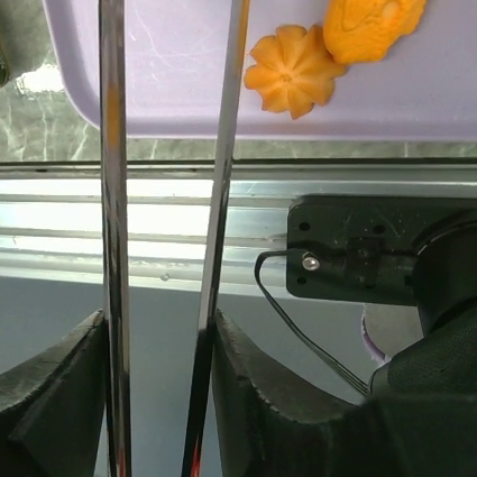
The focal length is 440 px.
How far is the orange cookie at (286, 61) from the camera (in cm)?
20.1
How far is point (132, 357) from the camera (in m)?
0.38
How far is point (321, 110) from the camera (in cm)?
22.2
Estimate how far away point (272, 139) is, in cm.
24.0
